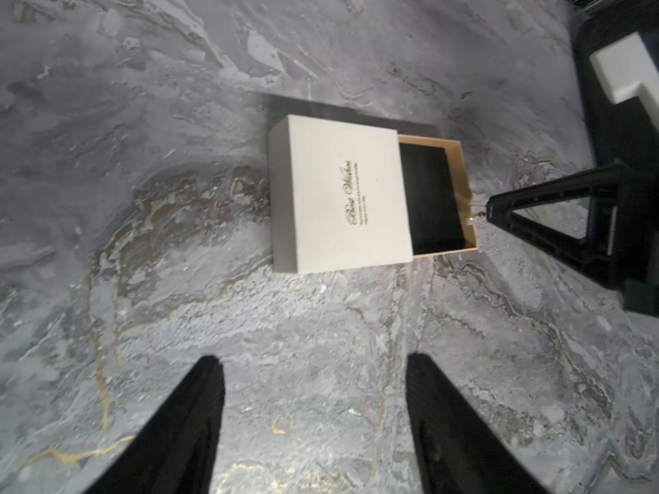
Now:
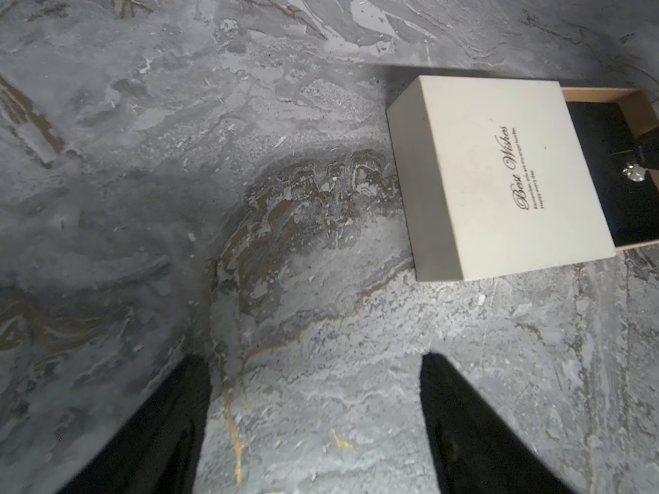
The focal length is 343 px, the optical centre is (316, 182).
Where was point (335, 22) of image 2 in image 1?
[232, 53]
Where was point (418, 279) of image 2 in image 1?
[274, 272]
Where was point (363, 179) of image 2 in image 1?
[240, 190]
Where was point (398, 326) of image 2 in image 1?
[253, 308]
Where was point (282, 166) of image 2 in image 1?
[169, 174]
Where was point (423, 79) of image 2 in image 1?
[290, 118]
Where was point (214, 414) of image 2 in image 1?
[87, 376]
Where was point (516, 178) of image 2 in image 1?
[351, 200]
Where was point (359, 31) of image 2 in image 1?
[252, 63]
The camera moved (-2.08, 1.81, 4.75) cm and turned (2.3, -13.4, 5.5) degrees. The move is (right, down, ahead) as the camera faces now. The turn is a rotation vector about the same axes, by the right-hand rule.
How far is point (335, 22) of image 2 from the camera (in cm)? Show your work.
Match in image 1: (232, 53)
Lens distortion: small, but non-square pixels can throw off triangulation
Depth ≈ 20.6 cm
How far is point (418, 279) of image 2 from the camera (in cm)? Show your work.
Match in image 1: (274, 272)
Lens distortion: small
Without the rotation = (274, 272) rotated by (-2.3, 13.4, -5.5) degrees = (364, 287)
Disparity in x = 364 - 418 = -54 px
Pixels from centre = 364 - 316 = 48 px
Depth = (focal length × move right - pixels from centre × move ahead) / disparity = (343 × (-2.08) - 48 × 4.75) / (-54) = (-713.44 - 228) / (-54) = -941.44 / (-54) = 17.4 cm
